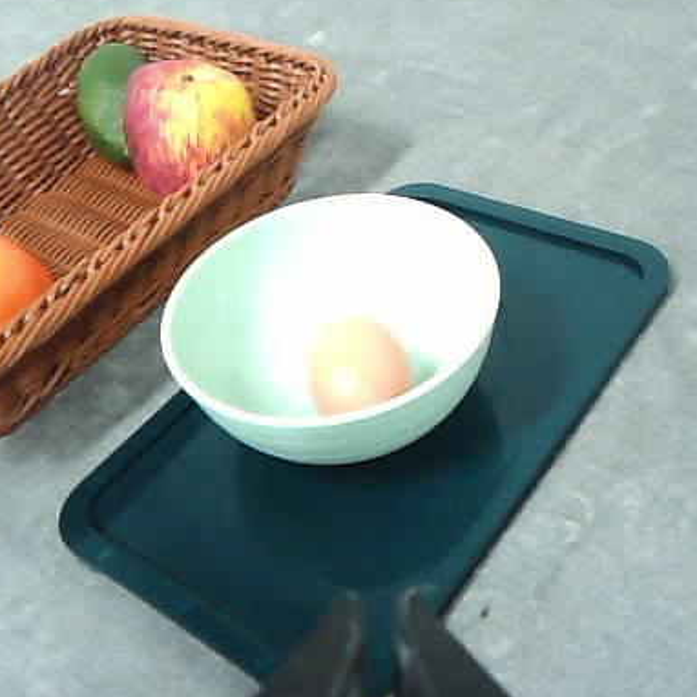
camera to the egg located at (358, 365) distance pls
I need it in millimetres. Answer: about 335 mm
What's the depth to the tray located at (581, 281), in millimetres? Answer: about 392 mm
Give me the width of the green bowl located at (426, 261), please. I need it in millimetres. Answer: about 128 mm
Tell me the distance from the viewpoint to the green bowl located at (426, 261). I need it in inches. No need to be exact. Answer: about 14 in
